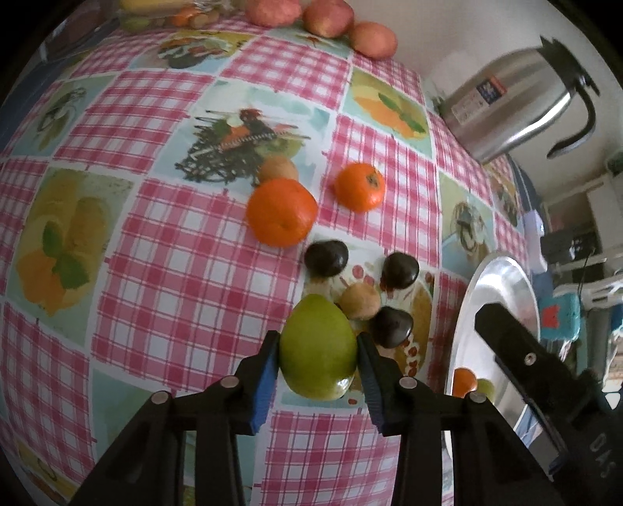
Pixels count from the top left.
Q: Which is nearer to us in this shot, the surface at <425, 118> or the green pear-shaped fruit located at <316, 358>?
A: The green pear-shaped fruit located at <316, 358>
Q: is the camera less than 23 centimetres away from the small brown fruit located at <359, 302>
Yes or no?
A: Yes
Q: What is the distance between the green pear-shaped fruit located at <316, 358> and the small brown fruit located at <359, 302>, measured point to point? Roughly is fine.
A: 6 centimetres
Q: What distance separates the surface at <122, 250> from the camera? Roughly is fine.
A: 11 centimetres
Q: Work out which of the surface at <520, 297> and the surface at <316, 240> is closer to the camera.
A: The surface at <316, 240>
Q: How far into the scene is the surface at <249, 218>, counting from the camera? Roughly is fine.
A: 12 centimetres
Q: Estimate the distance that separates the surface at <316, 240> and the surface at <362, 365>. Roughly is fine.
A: 9 centimetres
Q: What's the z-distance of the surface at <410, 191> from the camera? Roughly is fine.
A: 20 centimetres
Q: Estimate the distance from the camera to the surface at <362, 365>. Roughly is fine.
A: 10 centimetres
